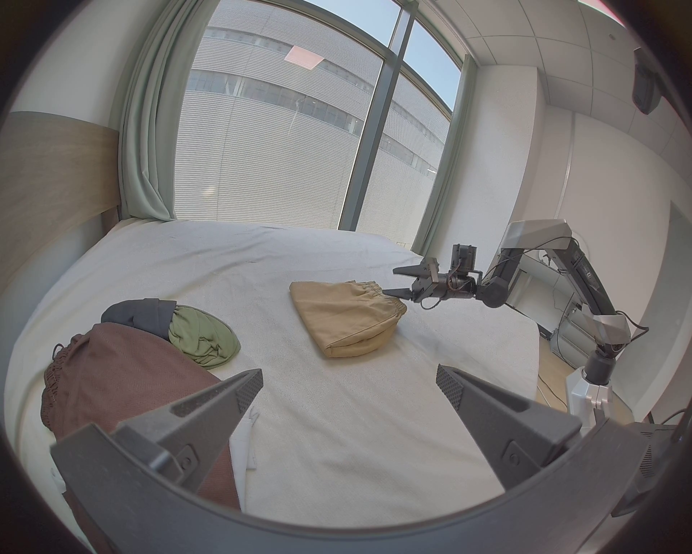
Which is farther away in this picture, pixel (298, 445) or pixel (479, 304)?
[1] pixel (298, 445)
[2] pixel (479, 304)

2

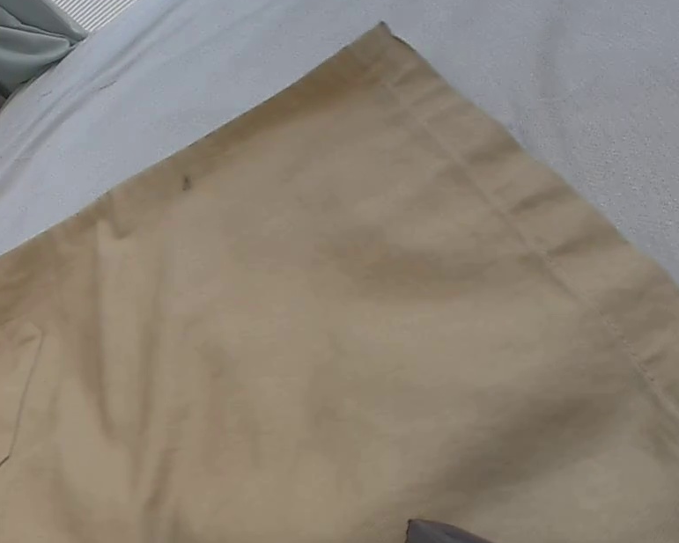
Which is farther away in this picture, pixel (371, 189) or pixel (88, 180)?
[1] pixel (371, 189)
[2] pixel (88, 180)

2

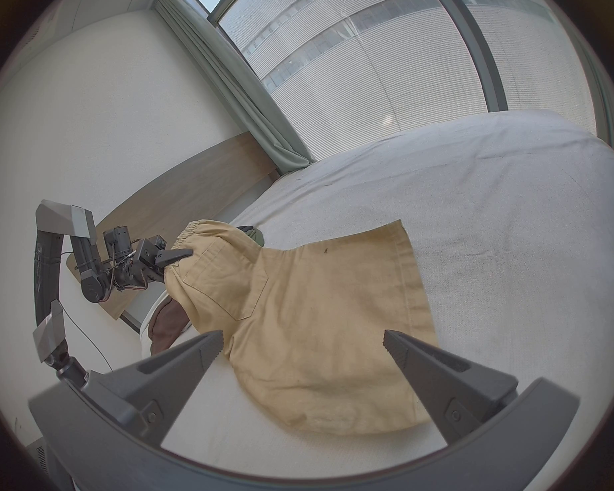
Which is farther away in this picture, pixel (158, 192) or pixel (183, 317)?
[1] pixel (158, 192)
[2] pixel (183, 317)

1

